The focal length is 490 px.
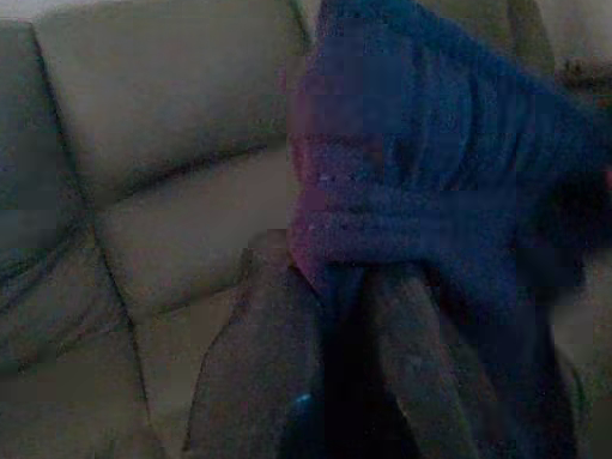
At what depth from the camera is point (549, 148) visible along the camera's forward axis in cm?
10.4

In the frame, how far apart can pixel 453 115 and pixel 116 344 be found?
32.39 inches

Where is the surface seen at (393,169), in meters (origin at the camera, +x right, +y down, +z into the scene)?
(0.014, -0.009, 0.077)

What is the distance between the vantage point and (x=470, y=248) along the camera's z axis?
0.093m

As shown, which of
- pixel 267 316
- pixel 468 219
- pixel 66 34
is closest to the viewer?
pixel 267 316

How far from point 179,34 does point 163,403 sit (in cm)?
61.0

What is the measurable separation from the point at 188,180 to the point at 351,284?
87.1 cm

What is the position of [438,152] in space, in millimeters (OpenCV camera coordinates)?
(23, -13, 83)

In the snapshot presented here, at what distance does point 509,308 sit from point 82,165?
2.831 feet

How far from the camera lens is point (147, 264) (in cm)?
86.5

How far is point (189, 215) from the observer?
88.8cm

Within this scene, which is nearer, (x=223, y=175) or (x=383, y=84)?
(x=383, y=84)

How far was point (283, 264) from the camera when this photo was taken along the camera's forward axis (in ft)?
0.243

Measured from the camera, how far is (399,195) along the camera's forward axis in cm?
7.8

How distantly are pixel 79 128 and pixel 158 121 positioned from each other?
0.439 ft

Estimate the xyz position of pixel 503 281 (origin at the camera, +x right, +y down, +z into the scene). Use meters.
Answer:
(0.041, 0.011, 0.102)

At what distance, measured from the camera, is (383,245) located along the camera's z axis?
0.238 ft

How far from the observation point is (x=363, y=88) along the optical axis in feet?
0.245

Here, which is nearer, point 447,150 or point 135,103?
point 447,150

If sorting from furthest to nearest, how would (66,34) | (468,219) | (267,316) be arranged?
(66,34) > (468,219) > (267,316)

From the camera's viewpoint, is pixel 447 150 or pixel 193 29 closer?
pixel 447 150

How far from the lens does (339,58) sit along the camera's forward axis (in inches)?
2.98

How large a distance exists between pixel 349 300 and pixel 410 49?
0.041 metres
